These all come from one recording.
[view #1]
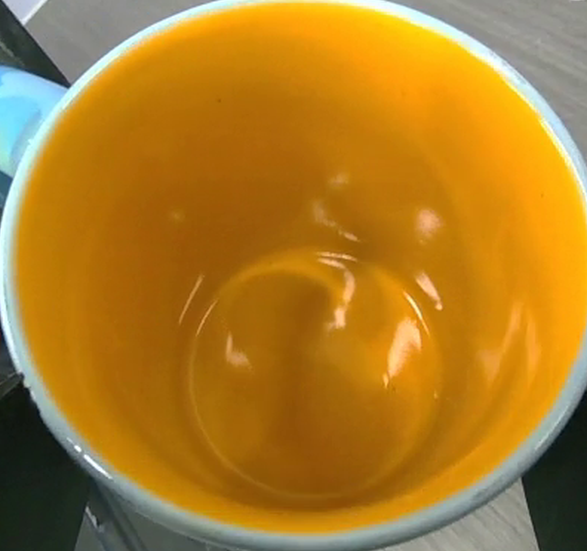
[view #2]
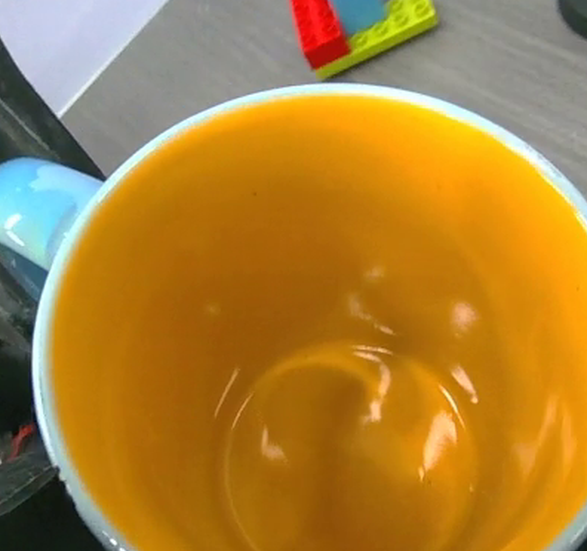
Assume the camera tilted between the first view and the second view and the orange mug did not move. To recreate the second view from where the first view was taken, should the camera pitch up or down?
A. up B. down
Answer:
A
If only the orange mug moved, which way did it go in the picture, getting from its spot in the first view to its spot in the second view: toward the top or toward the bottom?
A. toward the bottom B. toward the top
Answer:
A
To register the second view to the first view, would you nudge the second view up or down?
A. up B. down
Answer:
A
